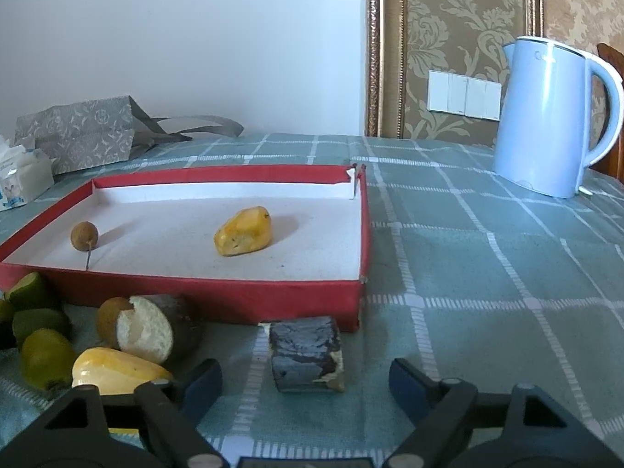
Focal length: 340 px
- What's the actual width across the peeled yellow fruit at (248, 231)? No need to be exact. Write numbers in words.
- forty-three millimetres
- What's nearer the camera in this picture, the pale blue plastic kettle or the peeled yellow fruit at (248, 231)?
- the peeled yellow fruit
